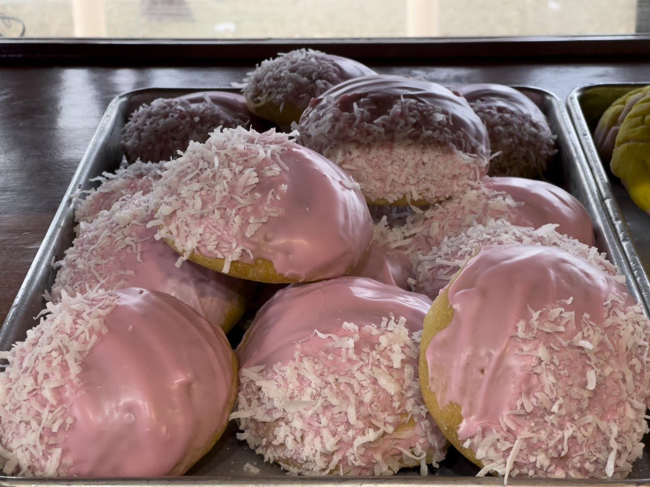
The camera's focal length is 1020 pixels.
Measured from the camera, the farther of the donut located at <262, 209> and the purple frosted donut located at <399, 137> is the purple frosted donut.
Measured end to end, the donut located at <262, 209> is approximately 114 mm.
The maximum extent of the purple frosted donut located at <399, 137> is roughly 112 mm.
